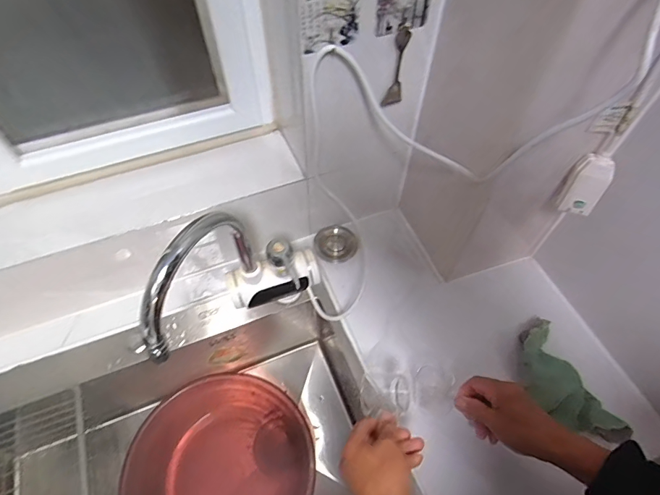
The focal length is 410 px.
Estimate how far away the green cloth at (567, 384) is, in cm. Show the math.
Opposite edges: (526, 323), (617, 443)
True size ≈ 22.9 cm
Size in the image = √((617 - 526)² + (443 - 323)²) = 151 px
Depth = focal length × true size / size in the image = 410 × 22.9 / 151 = 62.2 cm
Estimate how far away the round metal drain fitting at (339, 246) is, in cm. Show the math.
Opposite edges: (313, 244), (359, 244)
True size ≈ 8.4 cm
Size in the image = 359 - 313 = 46 px
Depth = focal length × true size / size in the image = 410 × 8.4 / 46 = 74.9 cm
